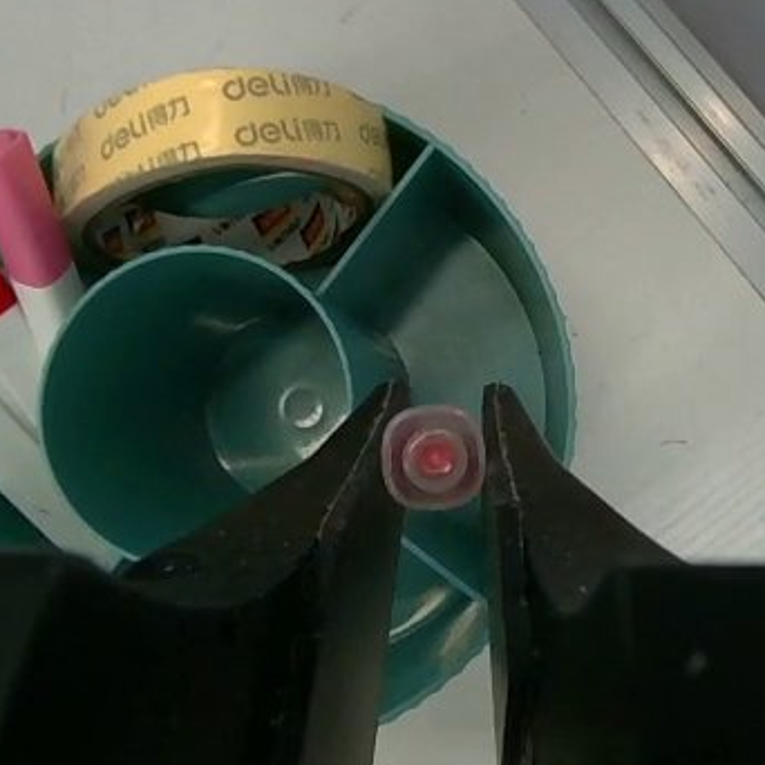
Sideways move to line up with the pink pen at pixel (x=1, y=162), please. I need it in inches.
=> Left: 3.3 in.
Along the gripper's pointing direction, how far is the fingertip plane from the pink pen? I need it in inches.
=> Around 1.7 in.
